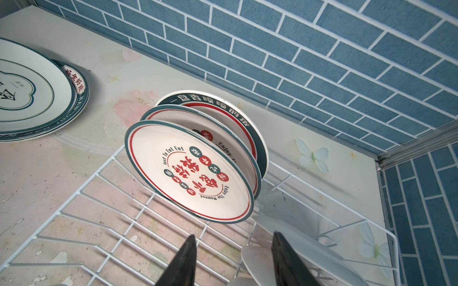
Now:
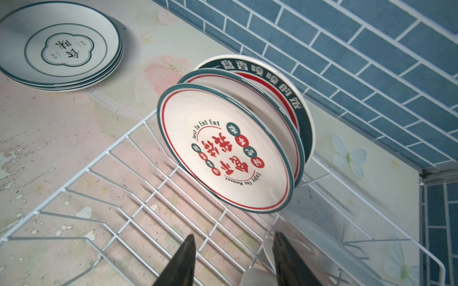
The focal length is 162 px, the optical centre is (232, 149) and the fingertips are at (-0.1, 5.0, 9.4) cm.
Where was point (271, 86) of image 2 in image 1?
[223, 110]
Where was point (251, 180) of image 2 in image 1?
[222, 193]
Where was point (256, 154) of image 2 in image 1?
[219, 169]
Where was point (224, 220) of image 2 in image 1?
[206, 236]
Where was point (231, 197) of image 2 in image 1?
[208, 213]
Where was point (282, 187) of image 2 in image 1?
[246, 196]
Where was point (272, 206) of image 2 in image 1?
[242, 214]
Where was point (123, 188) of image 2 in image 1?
[99, 225]
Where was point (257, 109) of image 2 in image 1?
[213, 132]
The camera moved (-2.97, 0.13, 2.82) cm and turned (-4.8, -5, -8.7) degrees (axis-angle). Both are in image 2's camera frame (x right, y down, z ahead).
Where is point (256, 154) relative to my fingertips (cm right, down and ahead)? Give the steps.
In image 1: (219, 169)
Lens distortion: small
Without the rotation = (219, 169) rotated by (4.8, 5, 8.7) degrees = (231, 154)
Parallax in x = 231 - 256 = -25 px
Pixels from centre = 231 - 232 = -1 px
Depth = (focal length × move right - pixels from centre × move ahead) / parallax = (162 × (-2.97) - (-1) × 2.82) / (-25) = (-481.14 - (-2.82)) / (-25) = -478.32 / (-25) = 19.1 cm
Right of the camera = (x - centre x) × depth / focal length = (256 - 232) × 19.1 / 162 = 2.8 cm
Down from the camera = (y - centre y) × depth / focal length = (154 - 149) × 19.1 / 162 = 0.6 cm
Offset = (right, down, depth) - fingertips = (2.8, 0.6, 19.1) - (-0.1, 5.0, 9.4) = (2.9, -4.4, 9.7) cm
Between the fingers? no
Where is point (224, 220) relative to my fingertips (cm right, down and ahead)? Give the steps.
In image 1: (206, 236)
Lens distortion: small
Without the rotation = (206, 236) rotated by (4.8, 5, 8.7) degrees = (210, 215)
Parallax in x = 210 - 224 = -14 px
Pixels from centre = 210 - 232 = -22 px
Depth = (focal length × move right - pixels from centre × move ahead) / parallax = (162 × (-2.97) - (-22) × 2.82) / (-14) = (-481.14 - (-62.04)) / (-14) = -419.1 / (-14) = 29.9 cm
Right of the camera ≈ -1.5 cm
Down from the camera ≈ 12.2 cm
Offset = (right, down, depth) - fingertips = (-1.5, 12.2, 29.9) - (-0.1, 5.0, 9.4) = (-1.4, 7.2, 20.5) cm
Between the fingers? no
